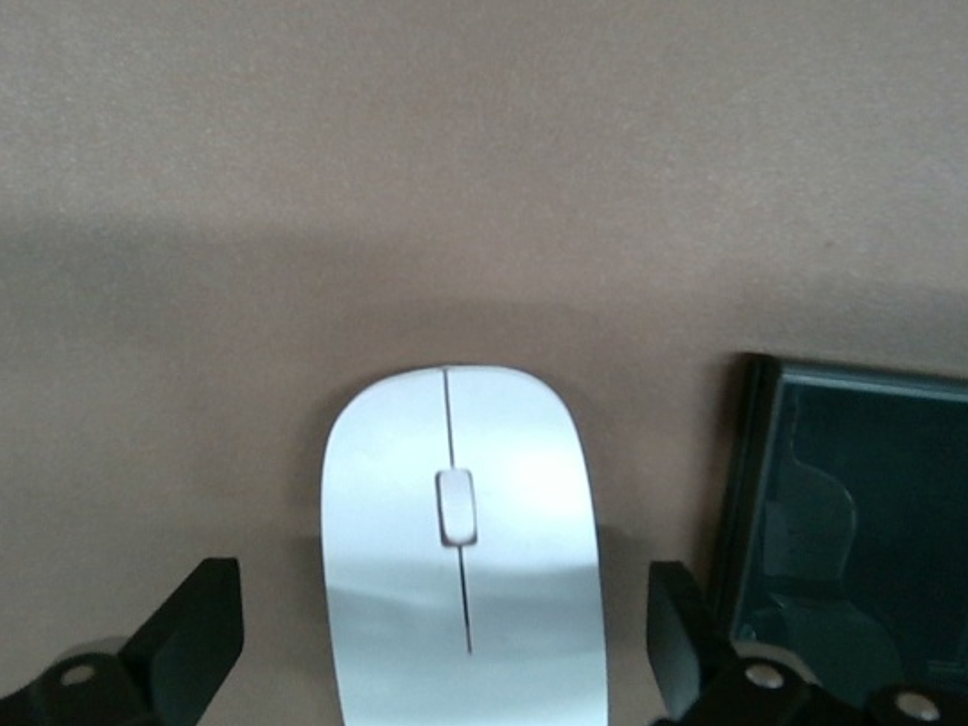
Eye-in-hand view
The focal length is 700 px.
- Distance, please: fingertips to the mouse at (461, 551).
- around 2.9 cm
